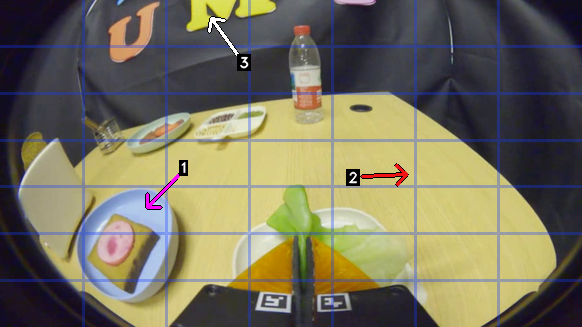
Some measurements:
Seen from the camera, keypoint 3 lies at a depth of 0.50 m.
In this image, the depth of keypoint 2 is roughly 0.25 m.
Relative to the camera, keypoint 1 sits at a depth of 0.23 m.
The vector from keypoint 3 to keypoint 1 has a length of 0.74 m.
